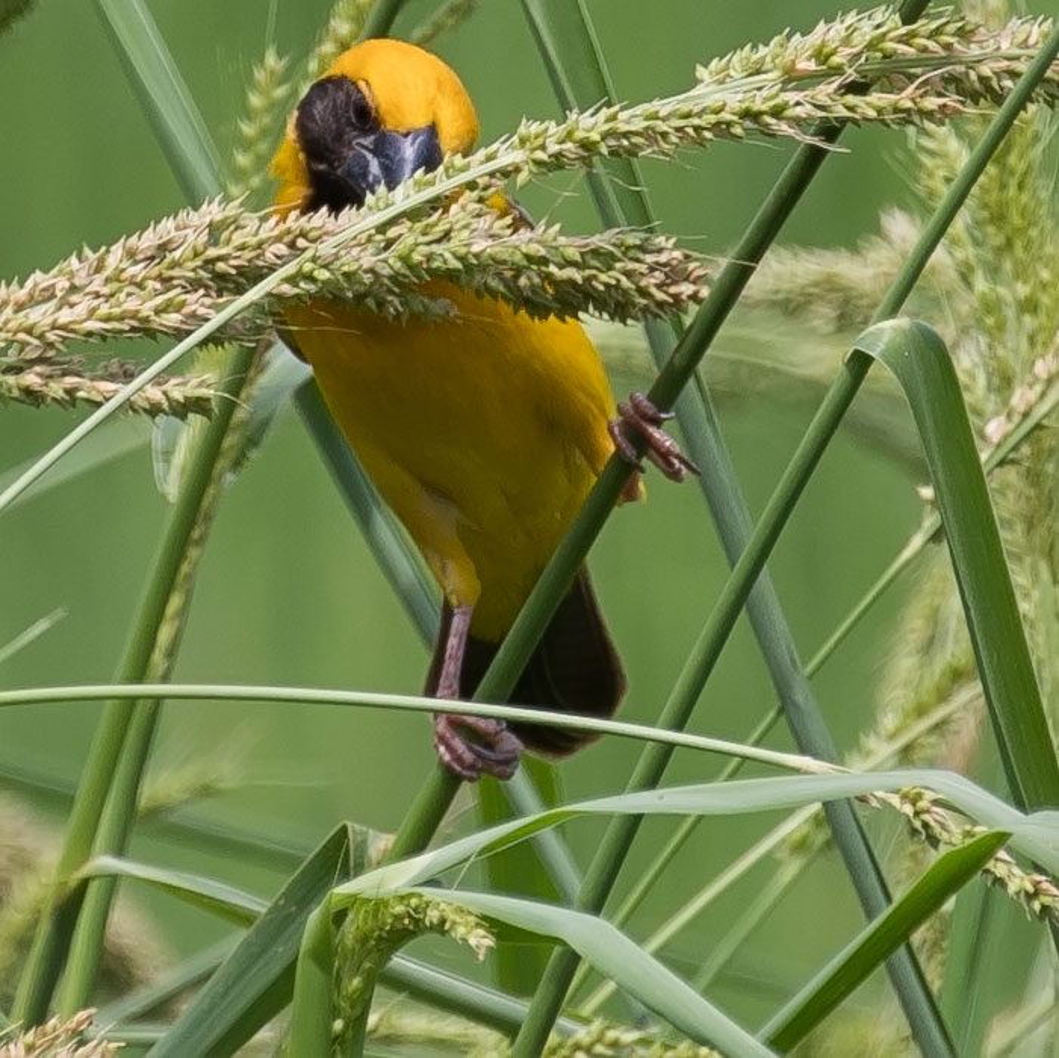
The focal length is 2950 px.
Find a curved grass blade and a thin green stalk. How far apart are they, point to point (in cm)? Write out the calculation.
Curved grass blade: at (726, 799), depth ≈ 41.4 cm
Thin green stalk: at (118, 718), depth ≈ 51.0 cm
Gap across the image ≈ 9.9 cm
Depth gap = 51.0 − 41.4 = 9.6 cm
Total distance = √(gap across the image² + depth gap²) = √(9.9² + 9.6²) = 13.8 cm
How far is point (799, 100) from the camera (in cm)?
41.6
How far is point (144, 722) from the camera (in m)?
0.52
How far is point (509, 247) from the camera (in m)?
0.42
